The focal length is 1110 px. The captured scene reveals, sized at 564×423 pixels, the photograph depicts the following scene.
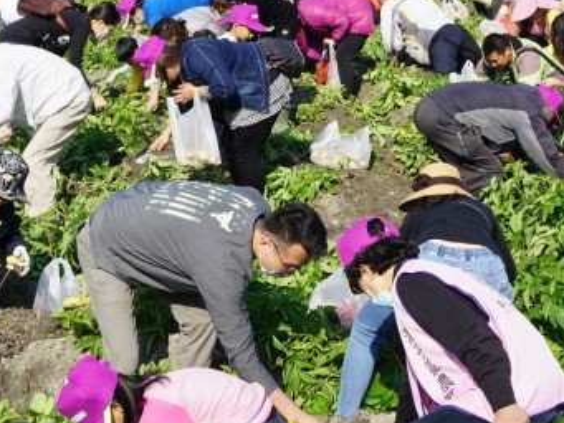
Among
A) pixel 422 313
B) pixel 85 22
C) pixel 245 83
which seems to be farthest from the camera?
pixel 85 22

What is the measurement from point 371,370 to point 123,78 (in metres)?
5.60

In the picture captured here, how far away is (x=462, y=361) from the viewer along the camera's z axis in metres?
3.80

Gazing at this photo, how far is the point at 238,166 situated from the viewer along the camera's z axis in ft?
25.0

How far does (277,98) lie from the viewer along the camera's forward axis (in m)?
7.63

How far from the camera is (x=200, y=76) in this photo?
7115 mm

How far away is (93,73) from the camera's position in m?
10.8

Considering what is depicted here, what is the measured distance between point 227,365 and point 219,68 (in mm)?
2085

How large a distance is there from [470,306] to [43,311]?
10.9 feet

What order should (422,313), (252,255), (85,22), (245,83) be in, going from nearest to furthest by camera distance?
(422,313) < (252,255) < (245,83) < (85,22)

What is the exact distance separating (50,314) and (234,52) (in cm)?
204

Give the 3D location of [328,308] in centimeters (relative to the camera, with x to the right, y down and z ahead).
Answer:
(26, 54, 632)

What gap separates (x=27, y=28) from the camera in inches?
340

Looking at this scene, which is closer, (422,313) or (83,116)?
(422,313)

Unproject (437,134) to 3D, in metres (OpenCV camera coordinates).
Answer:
(1.04, -0.52, 7.40)

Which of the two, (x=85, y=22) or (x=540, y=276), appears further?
(x=85, y=22)

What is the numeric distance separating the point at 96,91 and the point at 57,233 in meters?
1.75

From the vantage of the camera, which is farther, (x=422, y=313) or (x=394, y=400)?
(x=394, y=400)

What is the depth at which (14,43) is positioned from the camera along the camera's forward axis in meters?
8.05

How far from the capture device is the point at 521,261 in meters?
6.58

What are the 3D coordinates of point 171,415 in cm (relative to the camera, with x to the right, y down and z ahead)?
(-40, 74, 415)

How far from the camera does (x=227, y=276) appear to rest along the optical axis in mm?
4619

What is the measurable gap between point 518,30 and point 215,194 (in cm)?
636
